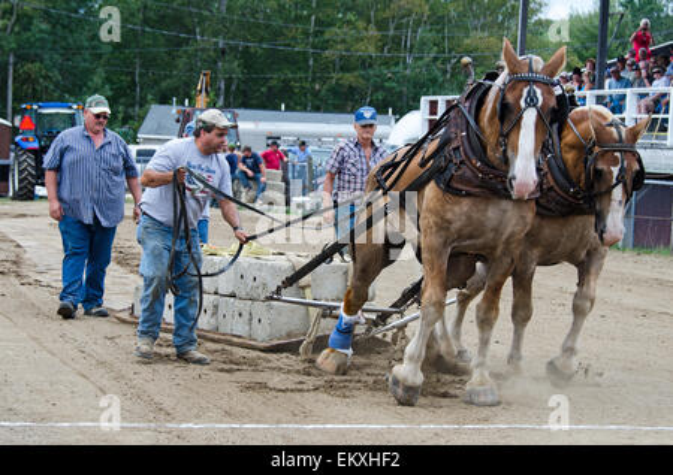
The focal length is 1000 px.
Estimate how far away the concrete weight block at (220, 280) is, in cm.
864.8
